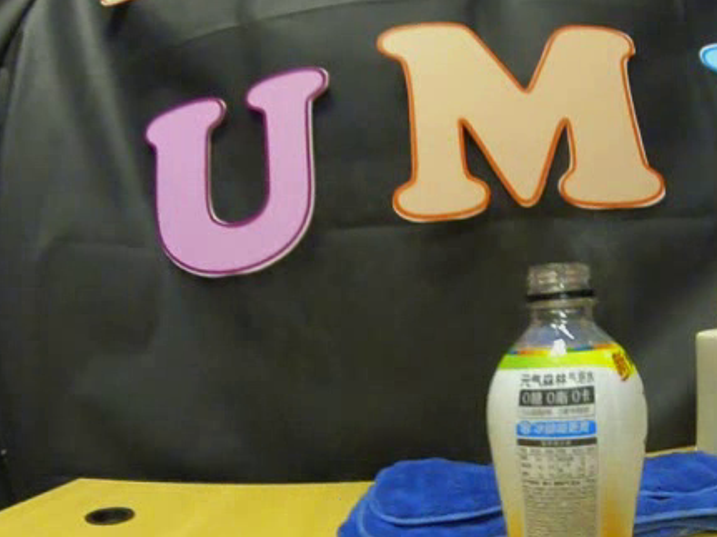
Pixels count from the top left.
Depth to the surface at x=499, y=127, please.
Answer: Approx. 69.9 cm
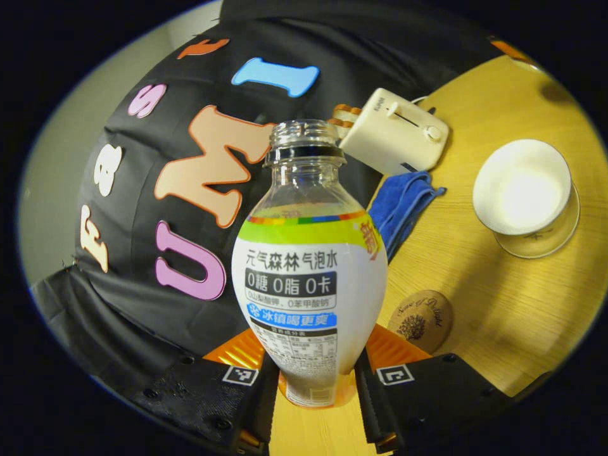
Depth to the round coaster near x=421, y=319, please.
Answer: Approx. 18.3 cm
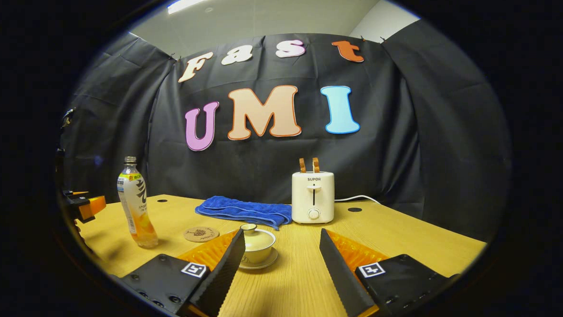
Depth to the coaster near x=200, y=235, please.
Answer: Approx. 30.1 cm
